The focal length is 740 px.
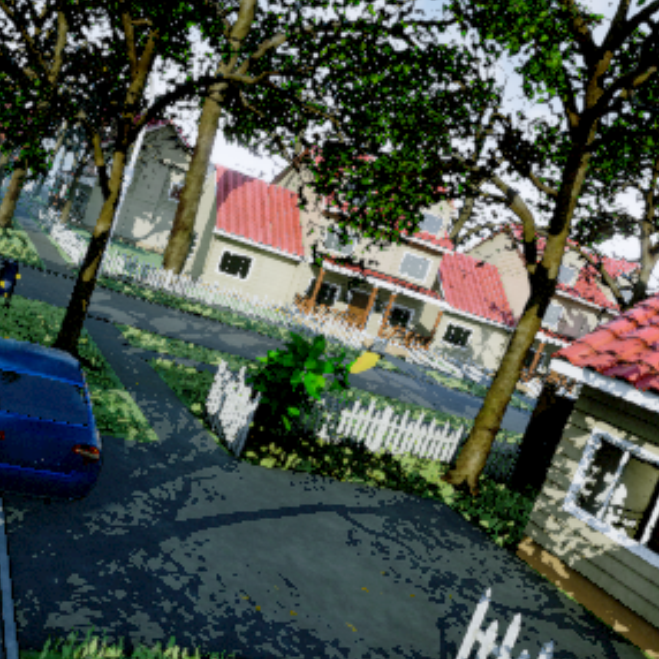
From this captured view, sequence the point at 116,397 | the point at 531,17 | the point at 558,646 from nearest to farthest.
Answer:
1. the point at 558,646
2. the point at 531,17
3. the point at 116,397

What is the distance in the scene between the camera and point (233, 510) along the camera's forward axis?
10373 mm

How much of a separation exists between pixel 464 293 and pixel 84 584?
41432 millimetres

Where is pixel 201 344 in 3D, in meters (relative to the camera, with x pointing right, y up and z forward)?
(-4.22, -0.47, 23.36)

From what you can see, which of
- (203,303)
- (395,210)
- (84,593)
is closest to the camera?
(84,593)

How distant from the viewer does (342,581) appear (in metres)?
9.52

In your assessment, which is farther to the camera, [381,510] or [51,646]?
[381,510]

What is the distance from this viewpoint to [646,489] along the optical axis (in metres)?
12.9

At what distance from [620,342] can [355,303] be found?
29.5 m

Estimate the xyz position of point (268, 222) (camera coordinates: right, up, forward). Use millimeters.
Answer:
(-3547, 5864, 39957)

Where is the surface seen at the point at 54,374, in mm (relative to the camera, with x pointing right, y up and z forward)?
(-3446, -565, 8737)

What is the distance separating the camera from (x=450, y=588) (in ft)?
34.6

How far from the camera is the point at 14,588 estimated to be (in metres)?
6.62

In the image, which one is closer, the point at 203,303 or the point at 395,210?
the point at 395,210

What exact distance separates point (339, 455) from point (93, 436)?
7.37 m

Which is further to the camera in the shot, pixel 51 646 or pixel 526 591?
pixel 526 591

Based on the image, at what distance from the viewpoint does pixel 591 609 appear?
12.0m

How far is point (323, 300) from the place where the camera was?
4103cm

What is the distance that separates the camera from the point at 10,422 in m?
7.65

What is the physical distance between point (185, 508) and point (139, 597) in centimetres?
254

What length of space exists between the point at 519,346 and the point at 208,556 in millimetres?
8872

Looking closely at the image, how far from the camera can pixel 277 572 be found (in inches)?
355

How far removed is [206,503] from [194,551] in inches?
61.5
